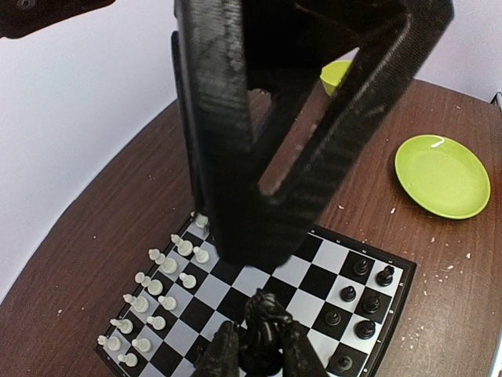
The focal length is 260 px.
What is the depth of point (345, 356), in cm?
20.6
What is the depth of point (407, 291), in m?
0.232
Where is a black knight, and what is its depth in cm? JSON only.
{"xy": [267, 331], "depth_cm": 8.4}
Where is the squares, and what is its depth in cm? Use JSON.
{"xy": [329, 260], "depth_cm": 27.2}
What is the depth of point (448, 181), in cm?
30.7
